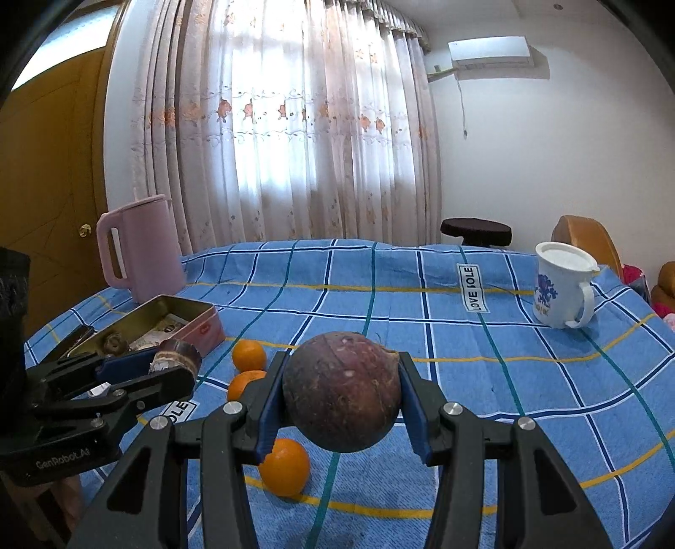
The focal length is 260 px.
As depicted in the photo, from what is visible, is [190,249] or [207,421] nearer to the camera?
[207,421]

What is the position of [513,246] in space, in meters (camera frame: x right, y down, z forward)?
(1.599, -0.409, 1.976)

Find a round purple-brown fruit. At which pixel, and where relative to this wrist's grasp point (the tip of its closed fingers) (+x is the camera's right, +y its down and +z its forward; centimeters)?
(342, 391), offset (0.0, -0.4, -4.9)

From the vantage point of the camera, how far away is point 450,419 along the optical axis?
6.9 centimetres

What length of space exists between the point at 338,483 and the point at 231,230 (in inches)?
46.05

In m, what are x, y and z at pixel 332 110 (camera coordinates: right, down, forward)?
(-0.043, -1.039, 1.237)

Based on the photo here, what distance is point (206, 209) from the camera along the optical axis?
1.005m

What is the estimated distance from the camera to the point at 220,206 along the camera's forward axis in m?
1.064

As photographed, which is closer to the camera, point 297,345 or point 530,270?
point 297,345

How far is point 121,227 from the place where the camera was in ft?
1.227

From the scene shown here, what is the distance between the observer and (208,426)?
65 millimetres

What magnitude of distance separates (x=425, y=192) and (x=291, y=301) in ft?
6.954

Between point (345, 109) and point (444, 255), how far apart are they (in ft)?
4.639

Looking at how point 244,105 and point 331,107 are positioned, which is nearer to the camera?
point 244,105

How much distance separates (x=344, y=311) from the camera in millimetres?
355

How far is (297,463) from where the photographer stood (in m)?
0.132

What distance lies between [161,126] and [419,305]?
116.9cm

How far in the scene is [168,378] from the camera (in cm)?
11.5
